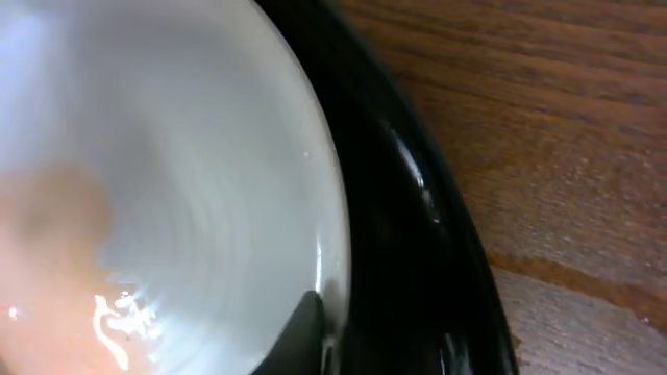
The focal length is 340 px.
**In this picture, how far from the camera is the spot at (121,333)? (in centimeters) No need to be exact.**
12 centimetres.

**I'd like the distance from the camera to the spot at (507,88). (in centimeters) No need to be exact.**
9 centimetres.

**Find the depth of the spot at (450,247). (in centimeters) No need to be exact.**
9 centimetres.

**Please identify which of the spot at (616,168) and the spot at (40,177) is nearest the camera.**
The spot at (616,168).

**What distance separates the spot at (218,166) from the camera? (in centimeters) No need to be exact.**
11 centimetres.

**Now find how far the spot at (40,177) is from the spot at (450,247). (in centimeters) No need to be exact.**
15 centimetres.

